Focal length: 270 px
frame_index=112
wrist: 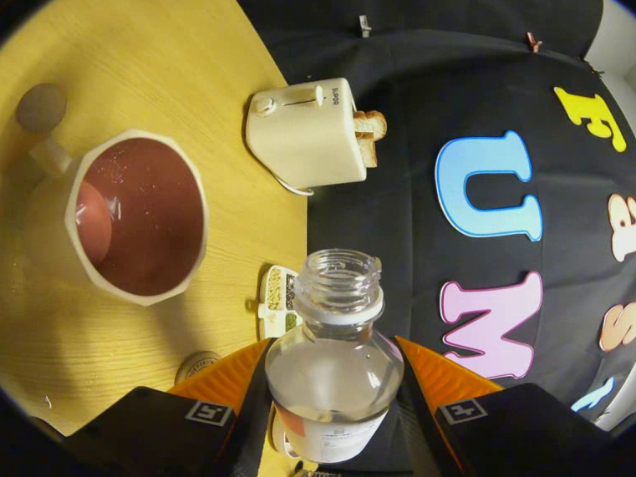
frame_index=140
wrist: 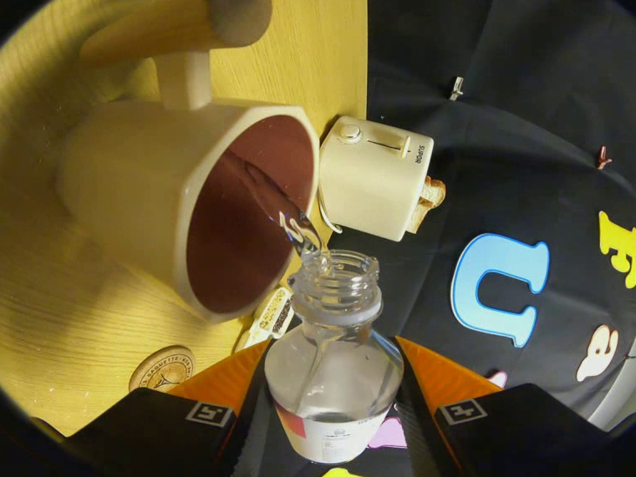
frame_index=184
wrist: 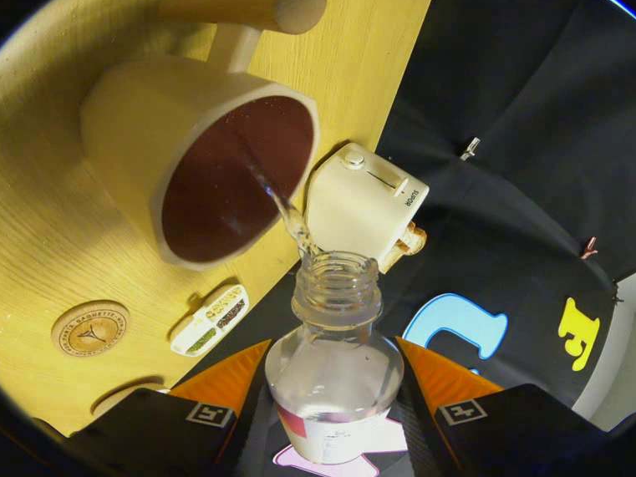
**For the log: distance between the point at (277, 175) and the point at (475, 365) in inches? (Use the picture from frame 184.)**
29.8

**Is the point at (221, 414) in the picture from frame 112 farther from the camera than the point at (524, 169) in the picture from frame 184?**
No.

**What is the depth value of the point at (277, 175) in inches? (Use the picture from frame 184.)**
4.9

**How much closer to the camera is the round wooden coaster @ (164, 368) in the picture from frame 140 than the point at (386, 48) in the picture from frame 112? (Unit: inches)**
21.1

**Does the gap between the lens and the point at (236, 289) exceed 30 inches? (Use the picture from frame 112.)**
No.

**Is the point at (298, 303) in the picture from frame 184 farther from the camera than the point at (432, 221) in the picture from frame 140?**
No.

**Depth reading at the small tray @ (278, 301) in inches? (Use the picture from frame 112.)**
17.1

